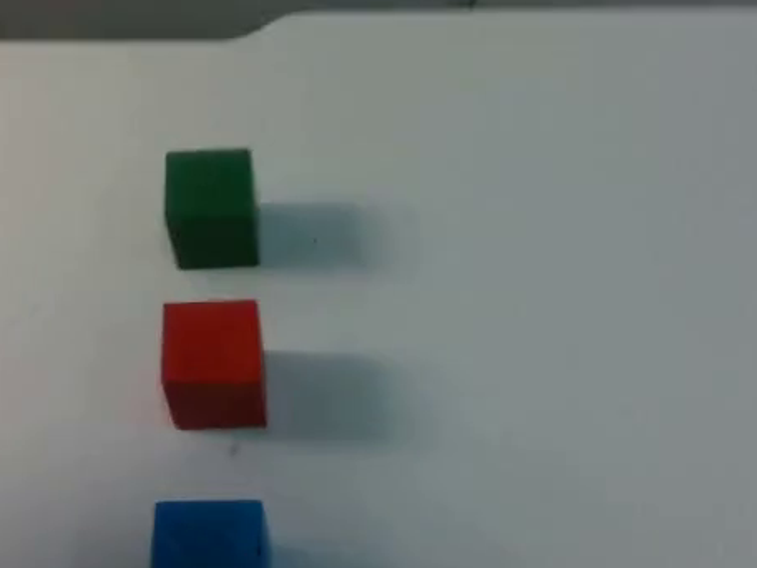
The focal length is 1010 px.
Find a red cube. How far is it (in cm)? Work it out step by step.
Position in the image: (211, 339)
Endpoints: (209, 303), (215, 427)
Size in the image = √((215 - 209)² + (427 - 303)²) = 124 px
True size ≈ 6.5 cm
Depth = focal length × true size / size in the image = 1010 × 6.5 / 124 = 52.9 cm
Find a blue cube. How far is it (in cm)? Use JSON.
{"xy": [200, 535], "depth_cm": 44.6}
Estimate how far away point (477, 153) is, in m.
0.642
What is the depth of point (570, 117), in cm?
65.7
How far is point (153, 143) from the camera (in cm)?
65.8
